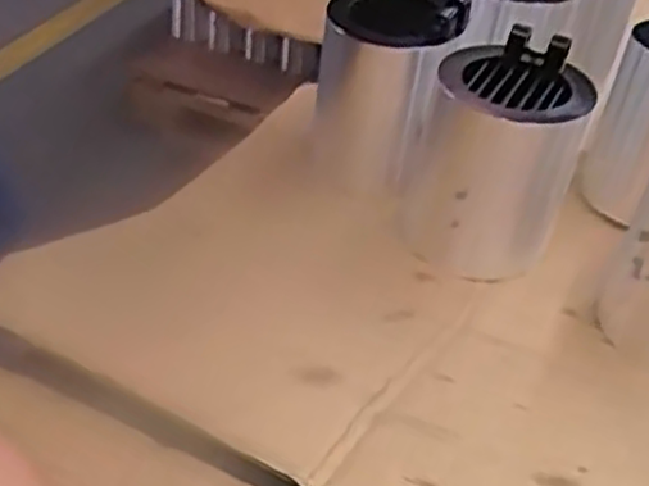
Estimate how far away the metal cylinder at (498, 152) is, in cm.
51.8
